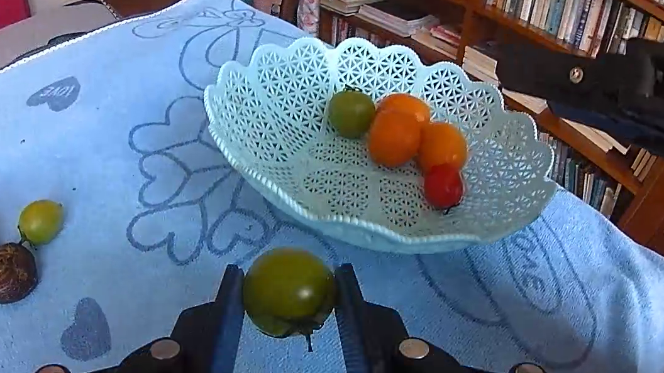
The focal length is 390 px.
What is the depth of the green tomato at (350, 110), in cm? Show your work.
Physical size ≈ 3.5 cm
Endpoints: (339, 134), (360, 91)
Apparent size = √((360 − 339)² + (134 − 91)²) = 48 px
Distance = focal length × physical size / apparent size = 390 × 3.5 / 48 = 28.4 cm
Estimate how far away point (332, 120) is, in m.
0.277
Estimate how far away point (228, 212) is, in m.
0.235
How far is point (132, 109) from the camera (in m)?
0.316
